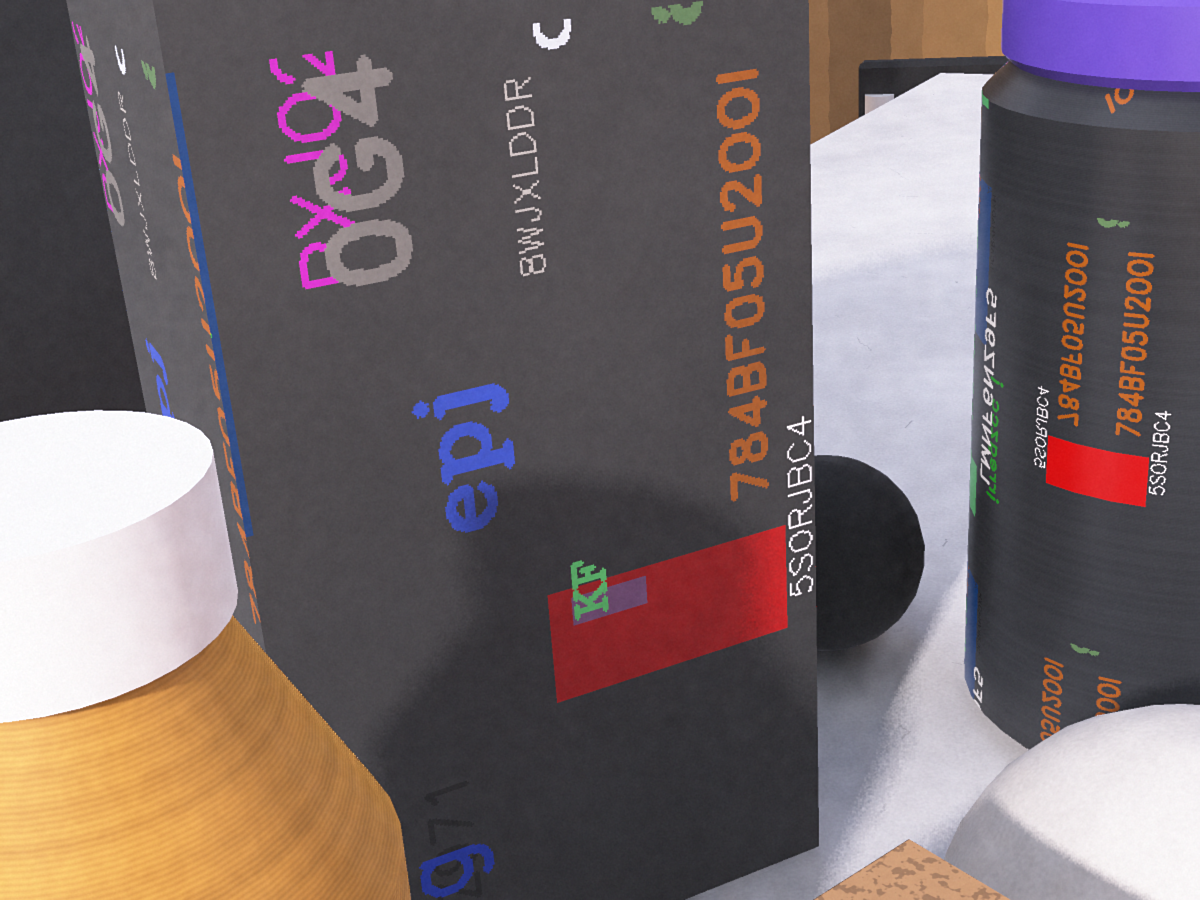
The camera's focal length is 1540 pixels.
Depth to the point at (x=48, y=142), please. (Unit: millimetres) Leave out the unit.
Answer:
527
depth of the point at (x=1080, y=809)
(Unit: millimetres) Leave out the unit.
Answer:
185
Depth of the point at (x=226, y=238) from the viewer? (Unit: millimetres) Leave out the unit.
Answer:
194
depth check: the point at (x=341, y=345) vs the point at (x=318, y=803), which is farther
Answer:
point at (x=341, y=345)
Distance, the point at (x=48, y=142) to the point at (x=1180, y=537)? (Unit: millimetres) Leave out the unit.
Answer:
410
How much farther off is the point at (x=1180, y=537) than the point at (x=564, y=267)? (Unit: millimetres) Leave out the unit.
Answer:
42
